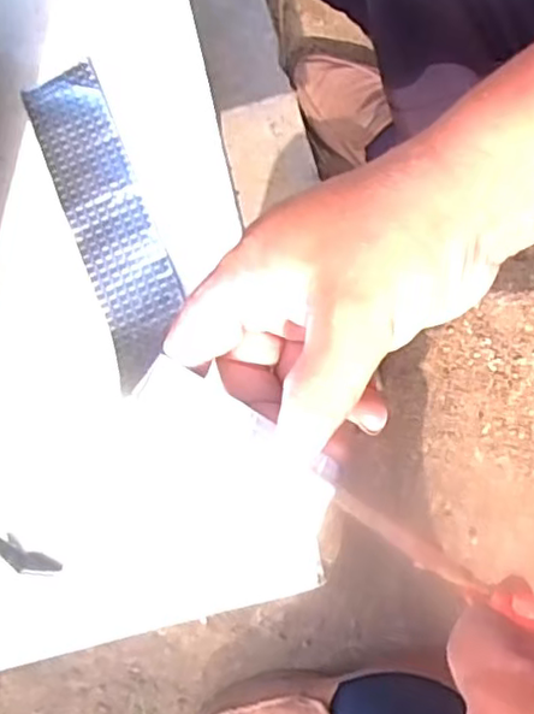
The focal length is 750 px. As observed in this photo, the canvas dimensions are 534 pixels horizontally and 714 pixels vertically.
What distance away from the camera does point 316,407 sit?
10.53 inches

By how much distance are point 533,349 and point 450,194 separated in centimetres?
50.5

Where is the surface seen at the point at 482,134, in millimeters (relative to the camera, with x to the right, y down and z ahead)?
(73, -75, 243)

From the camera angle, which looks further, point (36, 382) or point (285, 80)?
point (285, 80)

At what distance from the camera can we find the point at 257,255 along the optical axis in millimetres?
272

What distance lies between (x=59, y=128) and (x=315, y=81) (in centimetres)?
39.3

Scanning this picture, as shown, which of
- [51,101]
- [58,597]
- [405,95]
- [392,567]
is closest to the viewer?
[58,597]

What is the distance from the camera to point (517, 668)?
0.818 ft

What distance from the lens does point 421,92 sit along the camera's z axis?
0.441m

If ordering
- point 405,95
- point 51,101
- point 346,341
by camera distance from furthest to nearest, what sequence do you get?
point 405,95, point 51,101, point 346,341

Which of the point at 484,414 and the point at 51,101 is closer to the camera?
the point at 51,101

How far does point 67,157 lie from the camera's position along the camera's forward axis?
0.400m

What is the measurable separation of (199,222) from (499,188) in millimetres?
178

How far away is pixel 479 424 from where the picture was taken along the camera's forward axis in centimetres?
70.3

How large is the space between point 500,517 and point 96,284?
46.6cm

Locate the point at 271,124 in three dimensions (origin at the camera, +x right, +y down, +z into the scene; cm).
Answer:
(0.4, -22.8, 72.6)

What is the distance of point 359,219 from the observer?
0.807 feet

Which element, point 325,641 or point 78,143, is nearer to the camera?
point 78,143

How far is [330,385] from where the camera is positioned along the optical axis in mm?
259

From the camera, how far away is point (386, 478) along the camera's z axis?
70.7 cm

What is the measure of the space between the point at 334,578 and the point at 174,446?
15.83 inches

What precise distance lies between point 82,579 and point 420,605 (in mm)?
426

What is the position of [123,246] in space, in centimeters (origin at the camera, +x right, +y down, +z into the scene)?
(-7.3, -5.7, 39.0)
